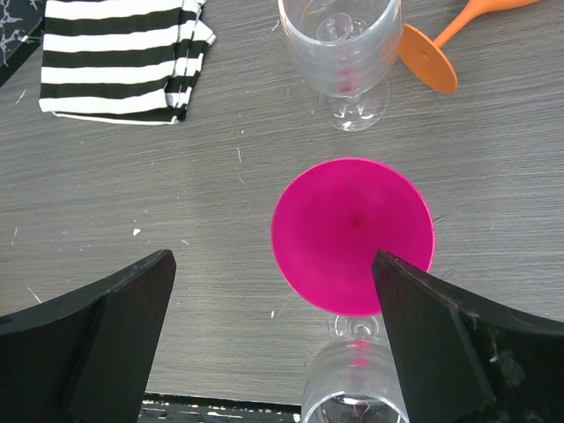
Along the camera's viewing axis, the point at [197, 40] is 14.4 inches out.
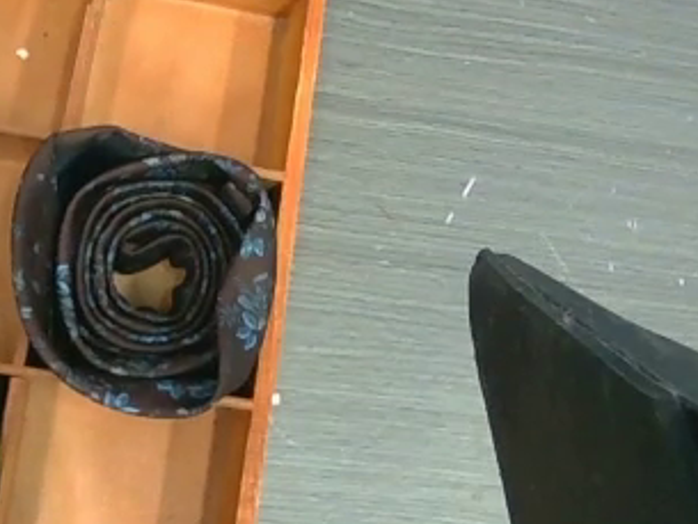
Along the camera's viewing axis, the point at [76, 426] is 13.6 inches out.
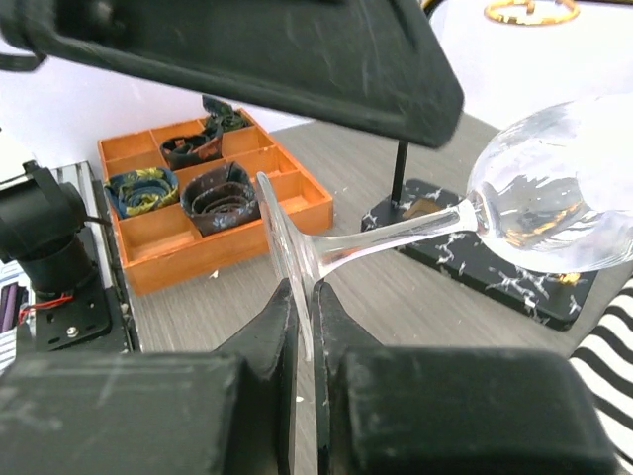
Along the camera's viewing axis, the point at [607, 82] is 22.9 inches out.
